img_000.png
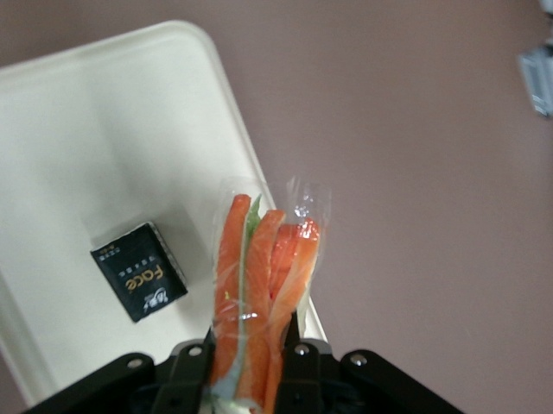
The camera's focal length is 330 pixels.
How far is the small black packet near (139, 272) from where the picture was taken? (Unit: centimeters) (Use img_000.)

28.8 cm.

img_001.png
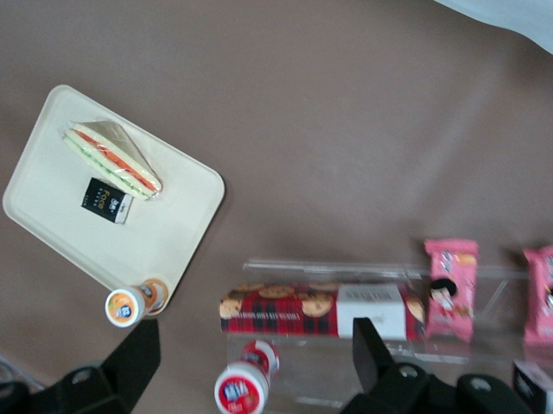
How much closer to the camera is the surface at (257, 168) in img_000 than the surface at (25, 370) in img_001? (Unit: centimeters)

28.2 cm.

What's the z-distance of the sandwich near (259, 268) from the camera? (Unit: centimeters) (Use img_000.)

13.6 cm.

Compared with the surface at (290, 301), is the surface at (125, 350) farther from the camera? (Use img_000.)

Yes.

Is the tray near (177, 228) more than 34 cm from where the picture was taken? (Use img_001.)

Yes.

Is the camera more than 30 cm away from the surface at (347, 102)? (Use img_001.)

Yes.

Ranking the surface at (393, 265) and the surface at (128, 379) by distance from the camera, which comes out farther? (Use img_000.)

The surface at (393, 265).

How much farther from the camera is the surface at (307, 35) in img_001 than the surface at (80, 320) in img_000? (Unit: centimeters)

19.7 cm.

